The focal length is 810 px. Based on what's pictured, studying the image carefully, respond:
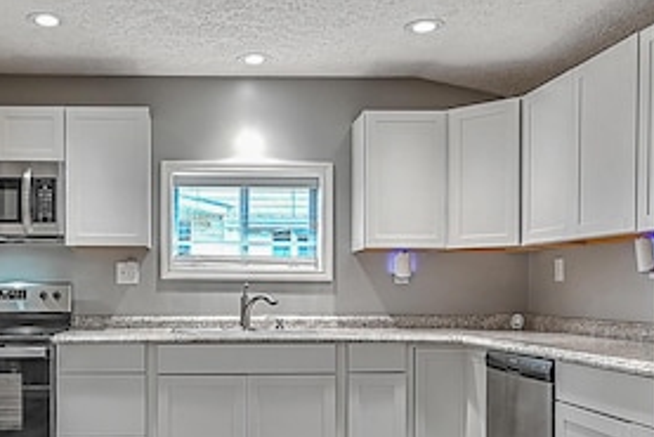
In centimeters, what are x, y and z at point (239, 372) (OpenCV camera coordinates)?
(-43, 75, 385)

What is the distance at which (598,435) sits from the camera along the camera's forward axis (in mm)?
2781

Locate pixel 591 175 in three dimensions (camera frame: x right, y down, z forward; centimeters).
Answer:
(107, -16, 354)

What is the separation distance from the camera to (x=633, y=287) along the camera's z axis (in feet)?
12.5

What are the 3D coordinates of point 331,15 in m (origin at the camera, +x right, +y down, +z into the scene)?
(0.00, -0.87, 3.66)

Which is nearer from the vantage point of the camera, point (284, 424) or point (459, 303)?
point (284, 424)

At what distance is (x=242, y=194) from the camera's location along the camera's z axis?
4675 mm

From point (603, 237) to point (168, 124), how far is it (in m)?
2.38

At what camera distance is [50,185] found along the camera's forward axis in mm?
4110

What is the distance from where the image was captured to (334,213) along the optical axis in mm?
4678

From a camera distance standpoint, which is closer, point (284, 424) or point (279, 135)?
point (284, 424)

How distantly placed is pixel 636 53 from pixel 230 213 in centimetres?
228

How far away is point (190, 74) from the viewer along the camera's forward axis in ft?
14.9

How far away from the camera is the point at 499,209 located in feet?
14.1

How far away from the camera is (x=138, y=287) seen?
449 cm

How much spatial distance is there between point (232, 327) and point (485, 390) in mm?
1472

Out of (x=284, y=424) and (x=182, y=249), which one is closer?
(x=284, y=424)

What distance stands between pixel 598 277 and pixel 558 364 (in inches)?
44.7

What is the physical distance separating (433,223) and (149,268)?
1585mm

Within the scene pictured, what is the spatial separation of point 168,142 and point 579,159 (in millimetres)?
2169

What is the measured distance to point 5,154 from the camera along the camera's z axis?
4131 millimetres
